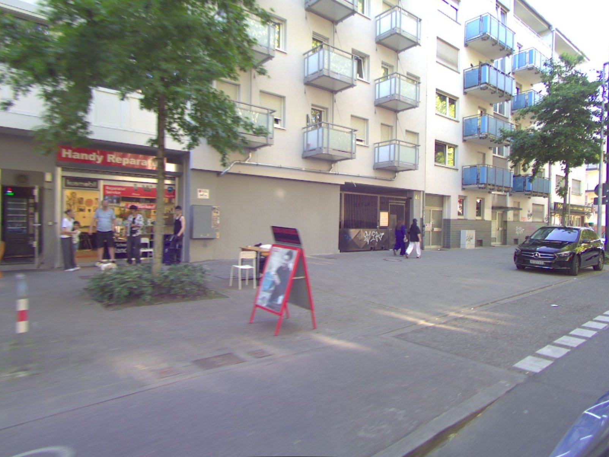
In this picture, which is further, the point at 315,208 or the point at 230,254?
the point at 315,208

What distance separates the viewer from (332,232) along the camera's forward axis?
15926 mm

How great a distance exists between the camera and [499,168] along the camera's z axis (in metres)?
22.5

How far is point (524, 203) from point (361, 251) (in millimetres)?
17756

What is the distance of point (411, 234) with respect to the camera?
1594 cm

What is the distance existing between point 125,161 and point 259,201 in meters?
4.61

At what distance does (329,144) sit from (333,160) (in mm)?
1778

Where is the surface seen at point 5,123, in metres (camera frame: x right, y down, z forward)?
(-7.22, -2.42, 8.87)

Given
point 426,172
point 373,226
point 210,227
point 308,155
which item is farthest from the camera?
point 426,172

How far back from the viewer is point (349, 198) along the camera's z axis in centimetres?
2391

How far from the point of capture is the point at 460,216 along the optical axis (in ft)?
74.1

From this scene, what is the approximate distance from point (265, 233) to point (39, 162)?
283 inches

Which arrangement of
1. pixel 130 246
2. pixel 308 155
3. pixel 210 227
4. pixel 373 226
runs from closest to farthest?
1. pixel 130 246
2. pixel 210 227
3. pixel 308 155
4. pixel 373 226

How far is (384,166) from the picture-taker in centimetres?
1739

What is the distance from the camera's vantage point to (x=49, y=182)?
10339 millimetres

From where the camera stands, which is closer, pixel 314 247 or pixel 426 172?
pixel 314 247

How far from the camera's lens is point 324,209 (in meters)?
15.6

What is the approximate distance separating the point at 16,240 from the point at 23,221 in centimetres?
60

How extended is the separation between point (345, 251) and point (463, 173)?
10.6m

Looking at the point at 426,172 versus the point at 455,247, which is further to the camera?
the point at 455,247

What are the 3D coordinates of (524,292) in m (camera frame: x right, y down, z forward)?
(5.05, 1.41, 8.86)

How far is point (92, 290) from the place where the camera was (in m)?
6.52

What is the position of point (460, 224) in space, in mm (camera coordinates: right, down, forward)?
(9085, -233, 22362)
